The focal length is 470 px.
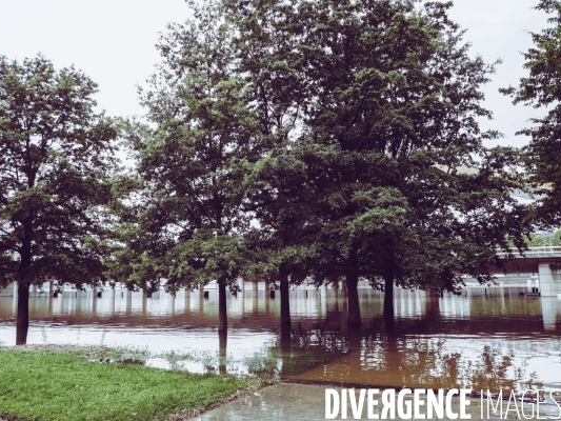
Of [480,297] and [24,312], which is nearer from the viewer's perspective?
[24,312]

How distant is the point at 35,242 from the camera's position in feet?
59.0

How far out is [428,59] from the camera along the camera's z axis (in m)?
23.8

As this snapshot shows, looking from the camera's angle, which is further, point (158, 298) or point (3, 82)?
point (158, 298)

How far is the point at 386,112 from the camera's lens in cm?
1898

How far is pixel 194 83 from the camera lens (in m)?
18.2

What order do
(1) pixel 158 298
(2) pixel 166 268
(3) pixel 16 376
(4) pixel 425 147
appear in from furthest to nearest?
(1) pixel 158 298
(4) pixel 425 147
(2) pixel 166 268
(3) pixel 16 376

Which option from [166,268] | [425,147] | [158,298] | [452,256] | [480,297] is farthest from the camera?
[158,298]

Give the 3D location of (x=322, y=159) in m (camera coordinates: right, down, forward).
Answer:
(1.60, -1.93, 17.90)

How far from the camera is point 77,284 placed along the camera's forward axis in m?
17.6

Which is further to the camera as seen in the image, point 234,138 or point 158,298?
point 158,298

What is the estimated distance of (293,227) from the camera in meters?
18.5

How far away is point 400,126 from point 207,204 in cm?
825

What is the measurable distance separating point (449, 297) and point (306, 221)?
46.6 metres

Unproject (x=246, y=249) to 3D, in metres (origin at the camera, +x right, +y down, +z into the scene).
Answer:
(-1.16, 1.36, 16.35)

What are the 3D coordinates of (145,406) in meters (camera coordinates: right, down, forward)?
(-2.11, 3.07, 7.42)

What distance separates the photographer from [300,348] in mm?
15708

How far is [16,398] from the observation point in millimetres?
8065

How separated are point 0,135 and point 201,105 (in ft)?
22.1

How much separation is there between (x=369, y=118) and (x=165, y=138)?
852 cm

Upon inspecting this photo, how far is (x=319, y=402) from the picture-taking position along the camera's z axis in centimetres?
790

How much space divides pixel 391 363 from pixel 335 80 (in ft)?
41.0

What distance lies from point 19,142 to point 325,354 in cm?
1285
